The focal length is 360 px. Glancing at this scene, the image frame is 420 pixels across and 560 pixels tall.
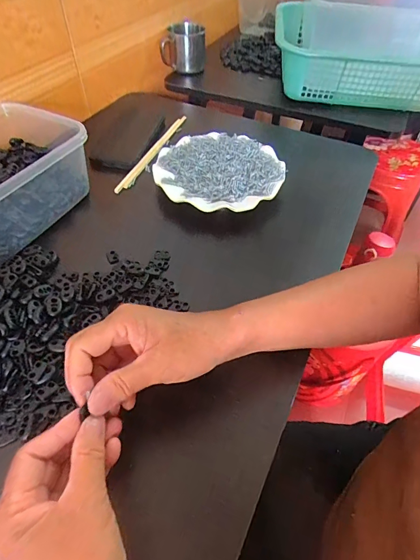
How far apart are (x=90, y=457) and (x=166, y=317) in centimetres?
10.5

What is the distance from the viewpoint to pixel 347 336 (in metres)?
0.33

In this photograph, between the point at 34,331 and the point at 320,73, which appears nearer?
the point at 34,331

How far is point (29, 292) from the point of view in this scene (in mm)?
371

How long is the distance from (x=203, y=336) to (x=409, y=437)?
0.728ft

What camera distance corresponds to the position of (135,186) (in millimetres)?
522

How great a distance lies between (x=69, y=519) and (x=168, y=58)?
85.4cm

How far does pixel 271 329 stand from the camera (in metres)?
0.29

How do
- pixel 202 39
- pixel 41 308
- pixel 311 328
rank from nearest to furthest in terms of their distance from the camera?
pixel 311 328, pixel 41 308, pixel 202 39

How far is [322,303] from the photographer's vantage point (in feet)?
1.05

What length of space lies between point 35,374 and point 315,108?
66.7 cm

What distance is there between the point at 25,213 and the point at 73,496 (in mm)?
340

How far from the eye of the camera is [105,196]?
511 mm

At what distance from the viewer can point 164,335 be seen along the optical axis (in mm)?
258

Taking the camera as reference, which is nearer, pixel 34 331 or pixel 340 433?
pixel 34 331

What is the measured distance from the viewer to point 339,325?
32.5 cm

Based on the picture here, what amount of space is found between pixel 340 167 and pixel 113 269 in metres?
0.39

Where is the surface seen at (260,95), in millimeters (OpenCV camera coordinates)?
(120, -441, 853)

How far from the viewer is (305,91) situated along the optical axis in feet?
2.27

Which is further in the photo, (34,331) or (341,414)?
(341,414)

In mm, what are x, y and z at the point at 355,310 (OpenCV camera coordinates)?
(131, 27, 322)

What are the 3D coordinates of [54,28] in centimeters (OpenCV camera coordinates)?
(-23.2, -37.6, 53.4)

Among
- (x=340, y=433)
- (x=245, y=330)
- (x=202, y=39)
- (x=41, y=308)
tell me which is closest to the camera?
(x=245, y=330)
